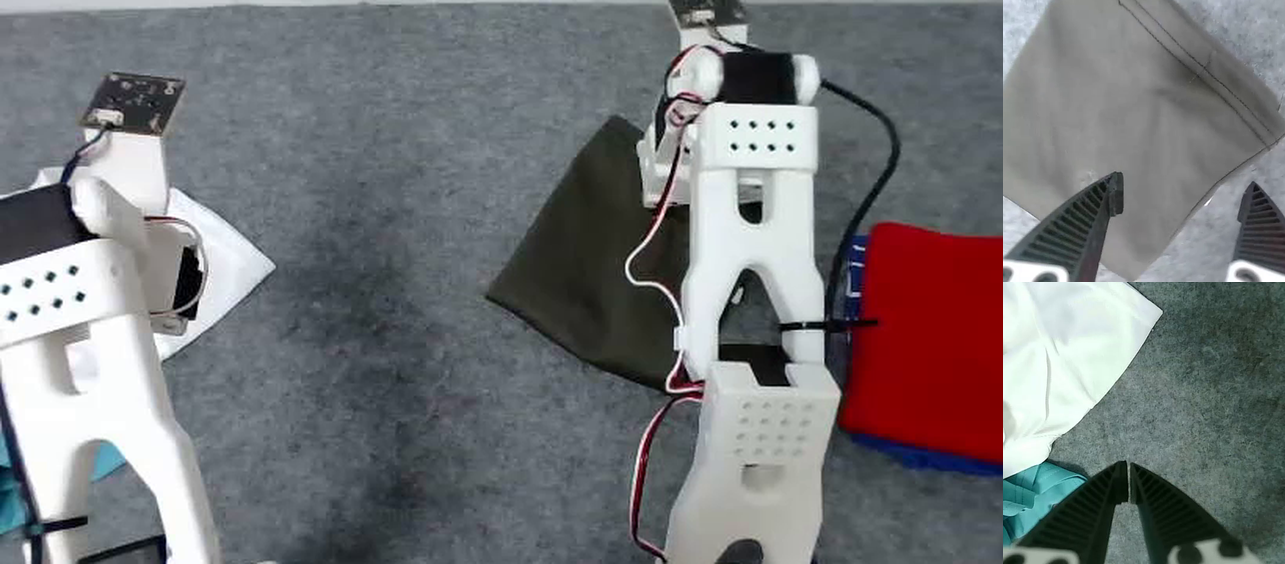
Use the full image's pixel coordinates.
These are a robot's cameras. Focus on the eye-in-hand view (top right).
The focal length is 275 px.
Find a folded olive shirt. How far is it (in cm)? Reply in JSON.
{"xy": [1125, 129], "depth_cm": 20.3}
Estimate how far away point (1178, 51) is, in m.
0.19
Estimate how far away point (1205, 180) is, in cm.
21.2
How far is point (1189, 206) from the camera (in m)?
0.22
